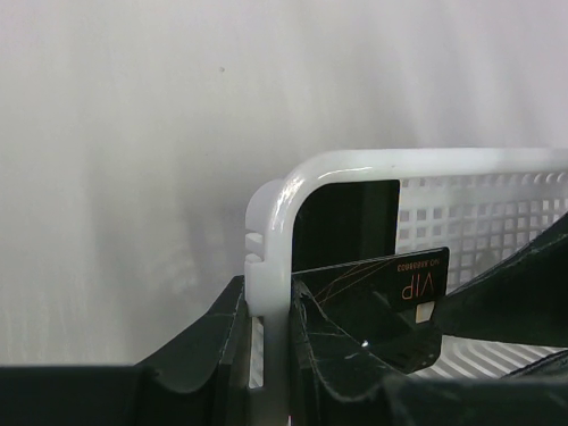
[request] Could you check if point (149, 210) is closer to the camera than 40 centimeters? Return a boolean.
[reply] True
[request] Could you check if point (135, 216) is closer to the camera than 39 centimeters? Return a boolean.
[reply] True
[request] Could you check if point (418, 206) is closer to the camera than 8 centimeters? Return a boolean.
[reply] False
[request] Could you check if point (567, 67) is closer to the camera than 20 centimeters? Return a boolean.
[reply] False
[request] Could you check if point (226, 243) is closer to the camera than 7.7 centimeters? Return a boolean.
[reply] False
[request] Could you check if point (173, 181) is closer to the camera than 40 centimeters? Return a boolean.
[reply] True
